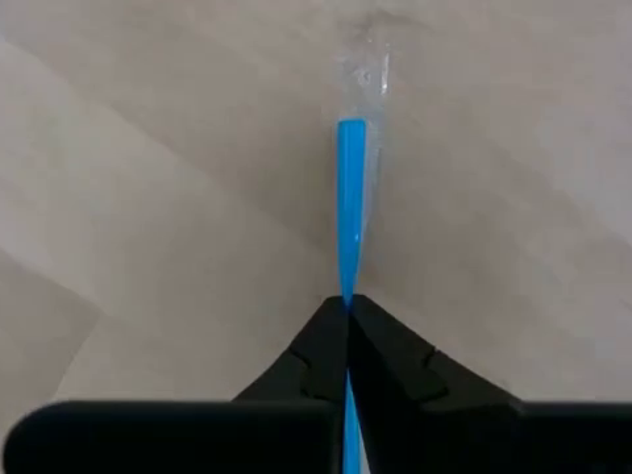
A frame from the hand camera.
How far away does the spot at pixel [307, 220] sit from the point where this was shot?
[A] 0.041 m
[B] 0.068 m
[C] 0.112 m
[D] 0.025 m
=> C
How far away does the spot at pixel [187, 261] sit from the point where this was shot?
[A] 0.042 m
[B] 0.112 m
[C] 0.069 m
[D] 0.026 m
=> B
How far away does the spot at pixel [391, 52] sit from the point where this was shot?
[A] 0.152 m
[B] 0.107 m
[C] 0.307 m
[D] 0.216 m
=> B
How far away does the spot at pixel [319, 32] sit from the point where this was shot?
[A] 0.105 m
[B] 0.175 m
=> A
